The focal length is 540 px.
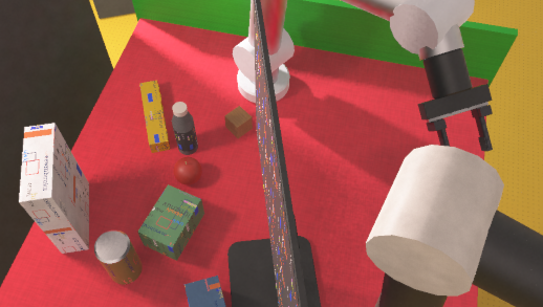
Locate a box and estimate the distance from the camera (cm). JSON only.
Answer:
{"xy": [55, 189], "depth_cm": 92.5}

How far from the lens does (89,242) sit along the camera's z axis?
1.101 metres

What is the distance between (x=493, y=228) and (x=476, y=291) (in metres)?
0.586

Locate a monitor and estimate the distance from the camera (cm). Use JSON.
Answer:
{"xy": [258, 264], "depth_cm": 107.0}

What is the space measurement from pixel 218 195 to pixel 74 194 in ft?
0.975

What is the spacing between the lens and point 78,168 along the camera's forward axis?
43.36 inches

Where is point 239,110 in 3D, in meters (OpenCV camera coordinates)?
(-0.074, -0.098, 1.234)

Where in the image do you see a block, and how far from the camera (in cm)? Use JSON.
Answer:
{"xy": [238, 122], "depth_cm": 121.6}

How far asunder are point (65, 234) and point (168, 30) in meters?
0.645

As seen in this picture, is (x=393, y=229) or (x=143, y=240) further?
(x=143, y=240)

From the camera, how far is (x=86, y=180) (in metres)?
1.156

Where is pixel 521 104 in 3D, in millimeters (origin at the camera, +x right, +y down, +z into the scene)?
(1051, -207, 2321)

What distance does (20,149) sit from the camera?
128.9 centimetres

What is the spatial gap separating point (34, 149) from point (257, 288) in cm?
49.1

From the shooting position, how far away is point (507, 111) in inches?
90.54

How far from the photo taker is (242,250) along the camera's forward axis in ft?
3.560

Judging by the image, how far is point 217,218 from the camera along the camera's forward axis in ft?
3.723

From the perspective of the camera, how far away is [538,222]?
202.4 cm
